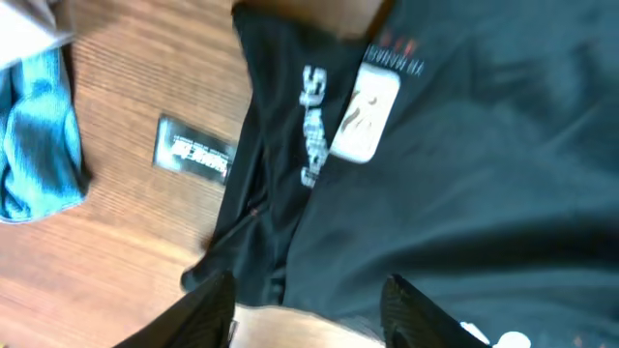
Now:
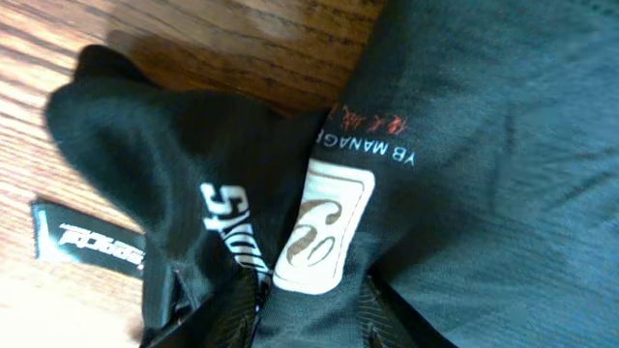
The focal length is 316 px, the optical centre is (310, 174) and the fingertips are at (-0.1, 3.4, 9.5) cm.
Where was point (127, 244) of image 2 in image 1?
[218, 151]
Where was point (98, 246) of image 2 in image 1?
[195, 157]
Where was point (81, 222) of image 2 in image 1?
[188, 135]
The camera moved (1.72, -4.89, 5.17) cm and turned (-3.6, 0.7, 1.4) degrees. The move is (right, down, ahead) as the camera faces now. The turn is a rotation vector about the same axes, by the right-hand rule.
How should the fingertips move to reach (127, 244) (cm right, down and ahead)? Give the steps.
In image 1: (218, 151)
Lens distortion: small
Without the rotation = (218, 151) rotated by (3.6, -0.7, -1.4) degrees = (212, 133)
Parallax in y = 133 − 244 = -111 px
Pixels from centre = 133 − 174 = -41 px
Depth = (focal length × move down − pixels from centre × move ahead) ÷ parallax = (316 × (-4.89) − (-41) × 5.17) ÷ (-111) = (-1545.24 − (-211.97)) ÷ (-111) = -1333.27 ÷ (-111) = 12.0 cm
Right of the camera = (x − centre x) × depth ÷ focal length = (127 − 310) × 12.0 ÷ 316 = -6.9 cm
Down from the camera = (y − centre y) × depth ÷ focal length = (244 − 174) × 12.0 ÷ 316 = 2.7 cm
Offset = (right, down, depth) − fingertips = (-6.9, 2.7, 12.0) − (-0.1, 3.4, 9.5) = (-6.8, -0.7, 2.5) cm
Between the fingers? no
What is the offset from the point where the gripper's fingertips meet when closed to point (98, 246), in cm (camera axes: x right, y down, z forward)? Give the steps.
In image 1: (195, 157)
Lens distortion: small
Without the rotation = (195, 157) rotated by (3.6, -0.7, -1.4) degrees = (189, 140)
Parallax in y = 140 − 246 = -106 px
Pixels from centre = 140 − 174 = -34 px
Depth = (focal length × move down − pixels from centre × move ahead) ÷ parallax = (316 × (-4.89) − (-34) × 5.17) ÷ (-106) = (-1545.24 − (-175.78)) ÷ (-106) = -1369.46 ÷ (-106) = 12.9 cm
Right of the camera ≈ -8.8 cm
Down from the camera ≈ 3.0 cm
Offset = (right, down, depth) − fingertips = (-8.8, 3.0, 12.9) − (-0.1, 3.4, 9.5) = (-8.7, -0.4, 3.4) cm
Between the fingers? no
